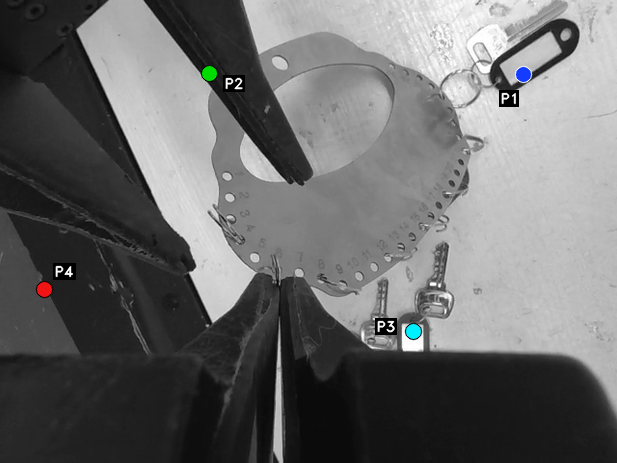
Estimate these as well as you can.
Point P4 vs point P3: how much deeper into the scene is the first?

62 millimetres

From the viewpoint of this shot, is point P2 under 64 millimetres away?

No

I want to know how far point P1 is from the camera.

246 millimetres

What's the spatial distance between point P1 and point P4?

398 millimetres

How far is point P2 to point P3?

245 millimetres

